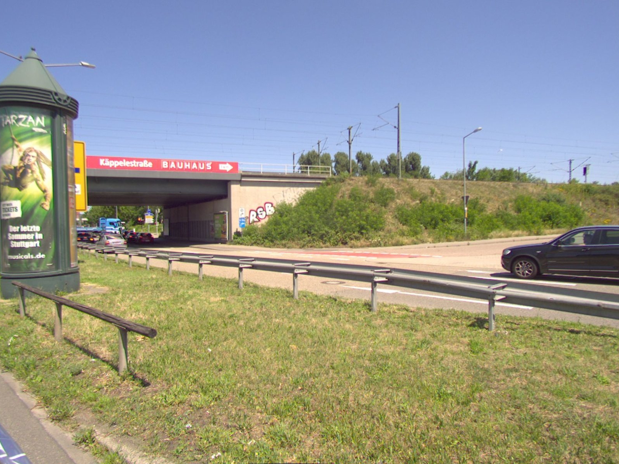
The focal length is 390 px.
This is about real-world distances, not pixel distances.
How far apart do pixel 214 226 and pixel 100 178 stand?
12.2m

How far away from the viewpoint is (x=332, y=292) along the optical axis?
32.6 feet

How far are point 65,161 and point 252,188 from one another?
29.6 meters

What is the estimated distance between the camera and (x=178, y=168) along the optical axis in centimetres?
3466

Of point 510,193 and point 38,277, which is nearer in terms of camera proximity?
point 38,277

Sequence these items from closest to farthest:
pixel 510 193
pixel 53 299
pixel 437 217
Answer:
pixel 53 299 < pixel 437 217 < pixel 510 193

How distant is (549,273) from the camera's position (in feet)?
39.9

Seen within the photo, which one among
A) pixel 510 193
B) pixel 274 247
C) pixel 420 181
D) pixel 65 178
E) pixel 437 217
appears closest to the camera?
pixel 65 178

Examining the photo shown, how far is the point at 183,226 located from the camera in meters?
51.3

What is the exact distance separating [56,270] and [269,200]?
30.6 meters

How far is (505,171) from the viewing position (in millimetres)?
65890

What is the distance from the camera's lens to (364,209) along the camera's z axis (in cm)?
3399

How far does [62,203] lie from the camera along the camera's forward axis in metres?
8.22

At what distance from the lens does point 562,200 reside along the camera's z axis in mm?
46721

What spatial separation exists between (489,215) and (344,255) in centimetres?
1968

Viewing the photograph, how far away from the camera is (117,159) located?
32501 mm

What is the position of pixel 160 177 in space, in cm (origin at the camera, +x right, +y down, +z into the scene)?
(-1331, -476, 3398)

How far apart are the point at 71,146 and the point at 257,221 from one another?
29407mm

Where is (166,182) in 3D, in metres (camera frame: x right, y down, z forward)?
(-13.63, -4.58, 36.17)

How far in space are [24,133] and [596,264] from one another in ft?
48.7

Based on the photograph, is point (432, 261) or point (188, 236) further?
point (188, 236)

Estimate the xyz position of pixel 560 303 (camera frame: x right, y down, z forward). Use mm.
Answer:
(3364, 939, 5347)

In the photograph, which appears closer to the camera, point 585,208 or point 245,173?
point 245,173
